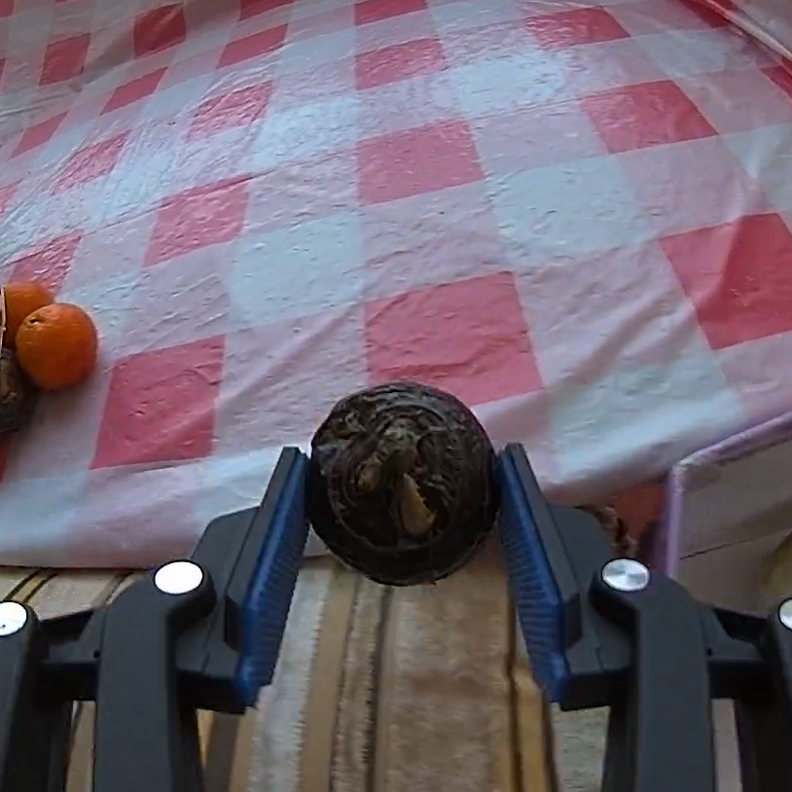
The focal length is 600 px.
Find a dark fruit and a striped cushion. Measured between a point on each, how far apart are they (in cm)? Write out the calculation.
Dark fruit: pixel (399, 486), depth: about 10.5 cm
Striped cushion: pixel (405, 790), depth: about 11.1 cm
Gap across the image: about 8.3 cm
Depth gap = 11.1 - 10.5 = 0.6 cm
Total distance = sqrt(gap across the image^2 + depth gap^2) = sqrt(8.3^2 + 0.6^2) = 8.3 cm
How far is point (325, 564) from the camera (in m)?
0.172
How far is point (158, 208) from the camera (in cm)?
30.8
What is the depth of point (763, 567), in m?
0.204
